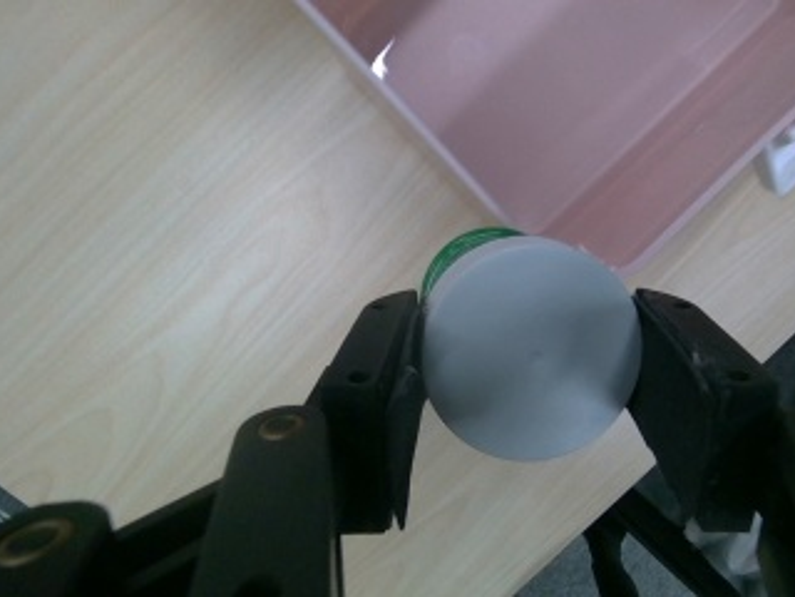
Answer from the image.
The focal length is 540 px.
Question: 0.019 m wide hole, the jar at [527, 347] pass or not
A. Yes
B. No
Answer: B

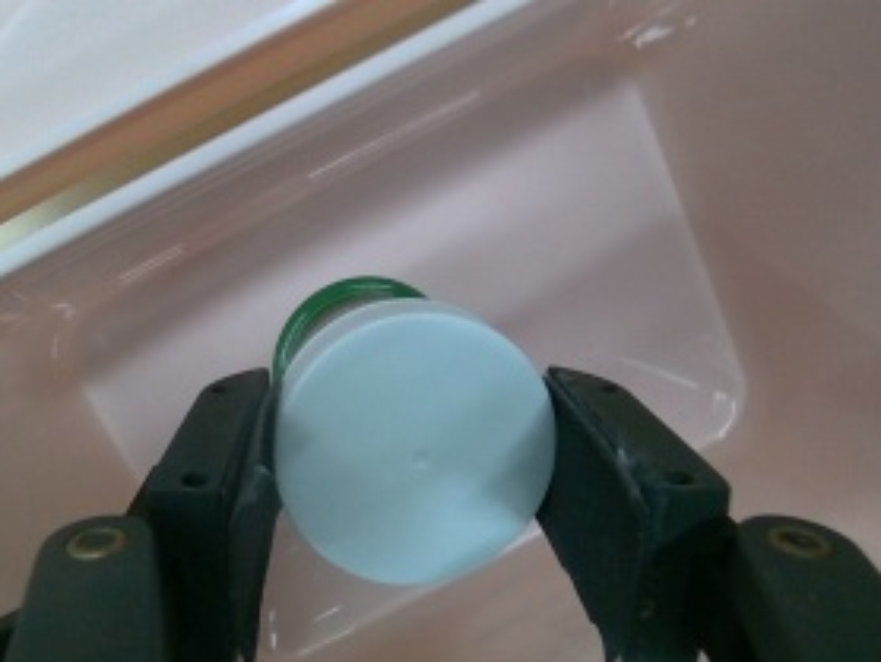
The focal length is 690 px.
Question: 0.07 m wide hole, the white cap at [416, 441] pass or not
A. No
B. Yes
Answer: B

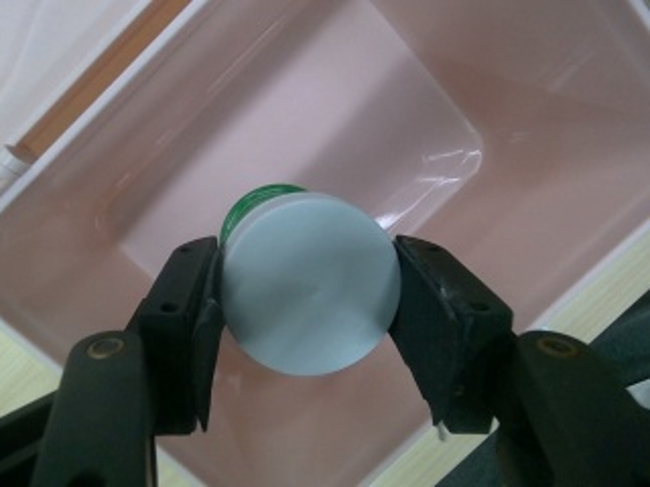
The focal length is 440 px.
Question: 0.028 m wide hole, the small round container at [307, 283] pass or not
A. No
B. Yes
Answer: A

